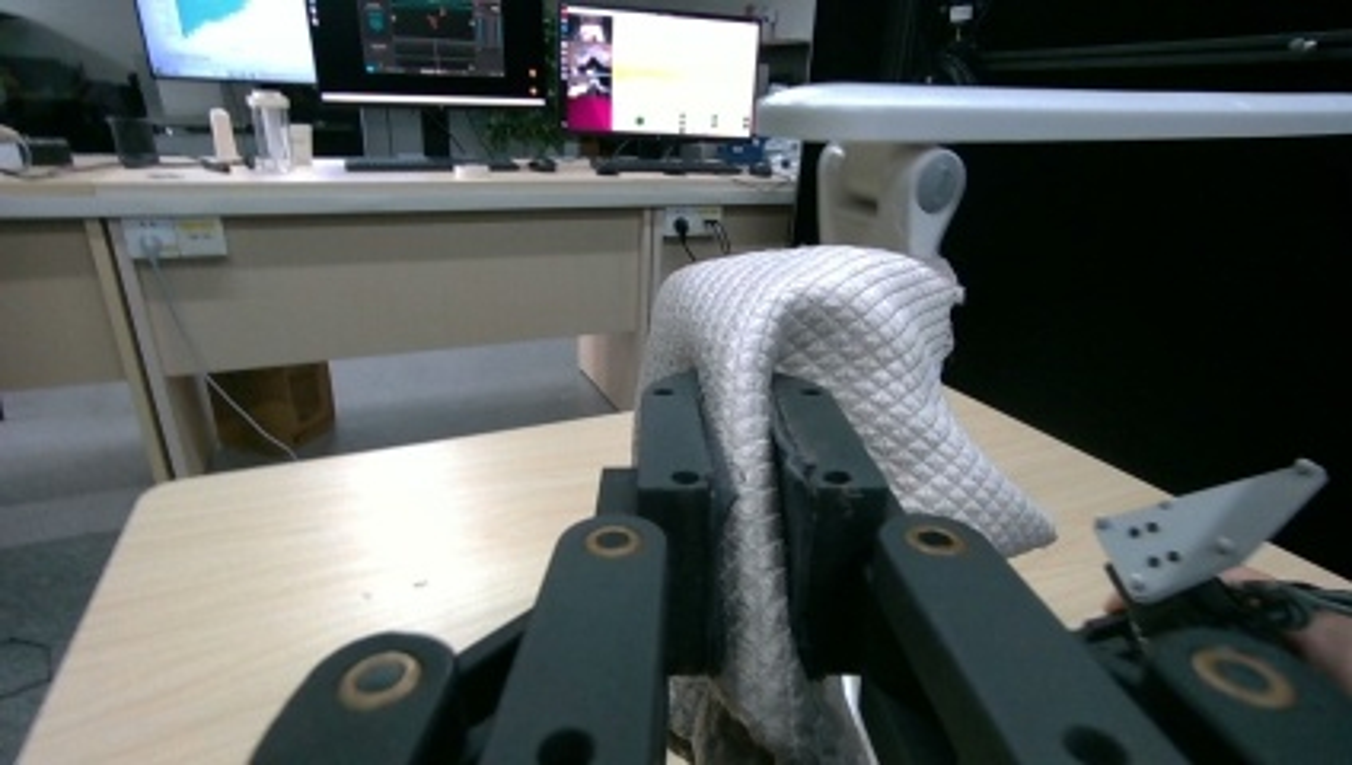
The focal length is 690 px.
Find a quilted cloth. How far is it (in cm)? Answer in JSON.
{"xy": [827, 313], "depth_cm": 10.8}
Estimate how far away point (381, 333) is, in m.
1.708
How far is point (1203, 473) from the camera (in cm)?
117.8
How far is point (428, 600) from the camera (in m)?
0.442
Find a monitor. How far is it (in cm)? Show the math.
Pixel: (655, 65)
Edge pixels: (559, 68), (753, 80)
Size in the image = √((753 - 559)² + (80 - 68)²) = 194 px
Real size ≈ 59.4 cm
Depth = focal length × real size / size in the image = 690 × 59.4 / 194 = 211.3 cm
